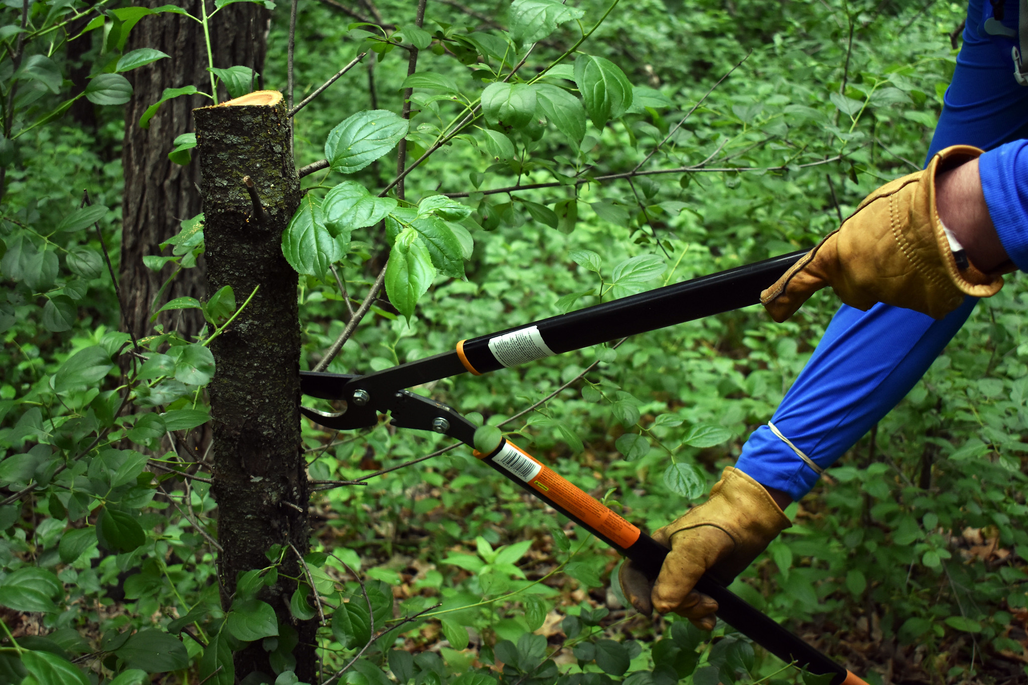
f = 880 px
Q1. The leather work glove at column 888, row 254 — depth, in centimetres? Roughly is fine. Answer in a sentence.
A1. By my estimate, the leather work glove at column 888, row 254 is 65 centimetres from the camera.

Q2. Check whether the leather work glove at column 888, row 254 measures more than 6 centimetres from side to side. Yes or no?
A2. yes

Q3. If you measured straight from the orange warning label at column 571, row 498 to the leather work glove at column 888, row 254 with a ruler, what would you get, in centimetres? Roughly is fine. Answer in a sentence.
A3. The 3D distance between the orange warning label at column 571, row 498 and the leather work glove at column 888, row 254 comes to 34 centimetres.

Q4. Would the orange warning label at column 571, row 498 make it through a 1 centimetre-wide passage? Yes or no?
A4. no

